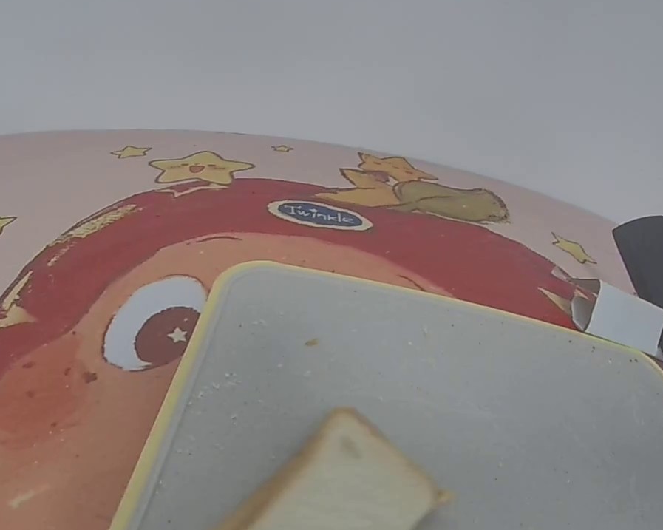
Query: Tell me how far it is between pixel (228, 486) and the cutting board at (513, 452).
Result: ~4.0 inches
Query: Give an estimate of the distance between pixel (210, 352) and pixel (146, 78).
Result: ~14.2 inches
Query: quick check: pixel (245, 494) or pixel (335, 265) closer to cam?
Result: pixel (245, 494)
